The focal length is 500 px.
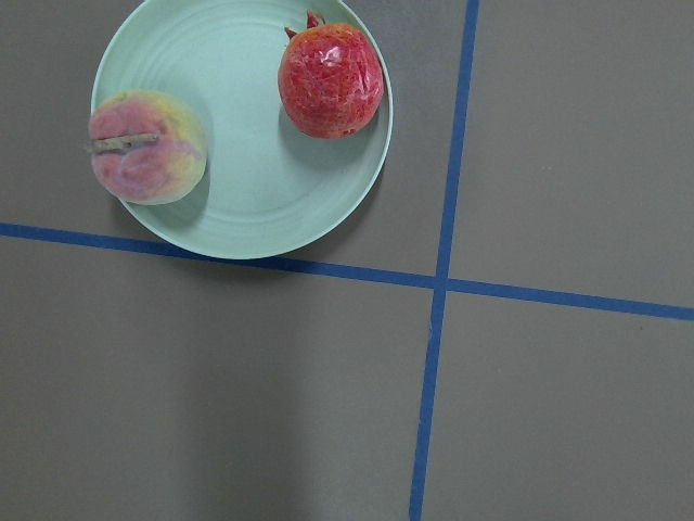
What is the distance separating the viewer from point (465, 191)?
408 mm

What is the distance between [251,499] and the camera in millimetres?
392

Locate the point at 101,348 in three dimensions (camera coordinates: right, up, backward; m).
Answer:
(-0.195, -0.072, -0.396)

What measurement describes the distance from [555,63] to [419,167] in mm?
145

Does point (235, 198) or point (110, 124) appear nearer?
point (110, 124)

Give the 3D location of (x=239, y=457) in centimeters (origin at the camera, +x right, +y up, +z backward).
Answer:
(-8.5, -15.6, -39.4)

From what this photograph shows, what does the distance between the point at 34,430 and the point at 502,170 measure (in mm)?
427

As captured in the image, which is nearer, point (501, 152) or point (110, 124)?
point (110, 124)

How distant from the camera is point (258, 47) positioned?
1.332 ft

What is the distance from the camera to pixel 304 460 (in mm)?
394

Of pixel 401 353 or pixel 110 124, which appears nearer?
pixel 110 124

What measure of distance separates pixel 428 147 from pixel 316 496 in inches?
11.55

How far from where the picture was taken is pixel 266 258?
0.40 m

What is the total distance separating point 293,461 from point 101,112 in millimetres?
292

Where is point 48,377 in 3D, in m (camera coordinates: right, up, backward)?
(-0.236, -0.094, -0.395)

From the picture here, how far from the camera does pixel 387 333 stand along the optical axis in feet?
1.32

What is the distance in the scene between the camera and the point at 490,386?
0.40 metres

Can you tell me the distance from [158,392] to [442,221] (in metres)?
0.26

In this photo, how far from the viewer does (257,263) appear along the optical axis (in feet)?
1.32

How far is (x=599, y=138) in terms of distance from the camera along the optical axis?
0.41m

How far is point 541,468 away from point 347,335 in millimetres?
187
